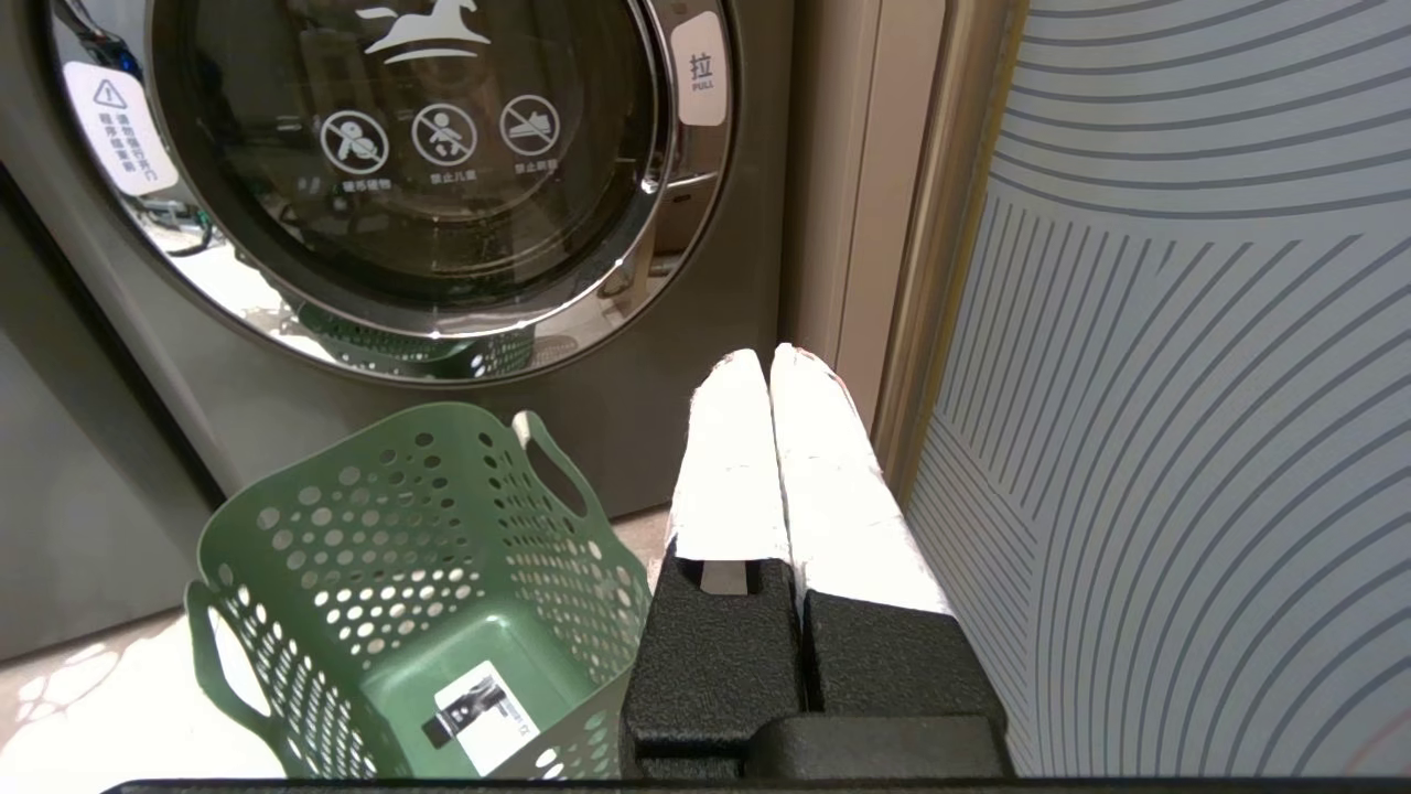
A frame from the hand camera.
Were the laundry basket at column 428, row 599 exchanged with an item placed at the very middle of the picture, in which direction, left or right, would the laundry basket at column 428, row 599 be carried?
Right.
Which half of the frame is the worse place to drop a tool that must not touch the laundry basket at column 428, row 599, right or left?
Left.
